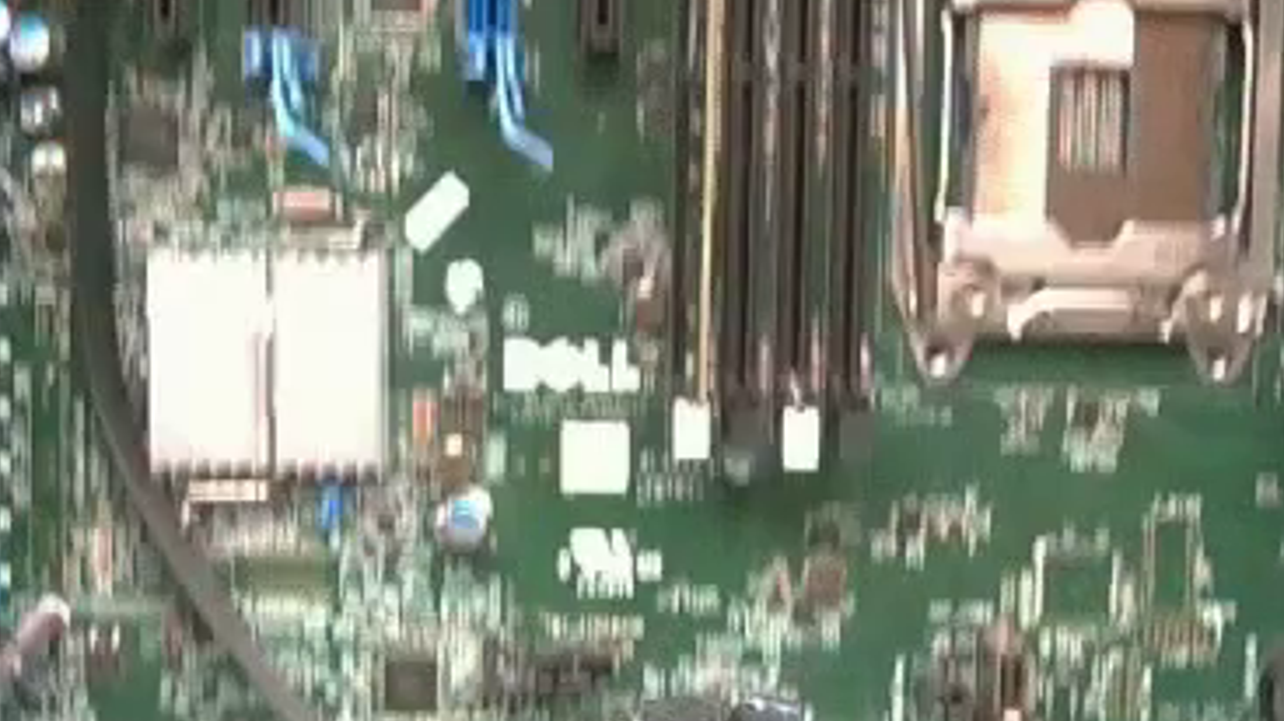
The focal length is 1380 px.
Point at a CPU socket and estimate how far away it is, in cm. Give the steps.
Pixel: (1093, 33)
Endpoints: (900, 108), (1278, 108)
Size in the image = 1278 - 900 = 378 px
Real size ≈ 7.6 cm
Distance = focal length * real size / size in the image = 1380 * 7.6 / 378 = 27.7 cm
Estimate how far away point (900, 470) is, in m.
0.274
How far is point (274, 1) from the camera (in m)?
0.262
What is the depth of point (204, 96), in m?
0.268
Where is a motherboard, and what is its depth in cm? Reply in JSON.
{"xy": [781, 204], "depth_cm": 26.8}
